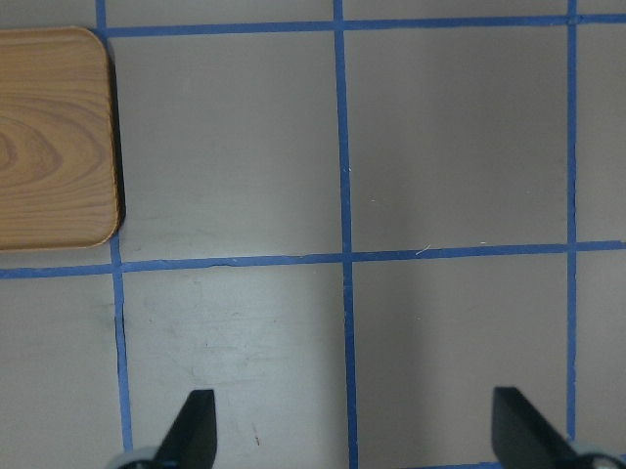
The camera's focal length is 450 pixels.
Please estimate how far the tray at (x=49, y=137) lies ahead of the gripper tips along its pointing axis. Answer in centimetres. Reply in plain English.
About 31.6 centimetres.

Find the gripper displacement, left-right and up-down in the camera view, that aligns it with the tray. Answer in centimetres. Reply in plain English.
Move the gripper 28.5 centimetres to the left and 12.6 centimetres up.

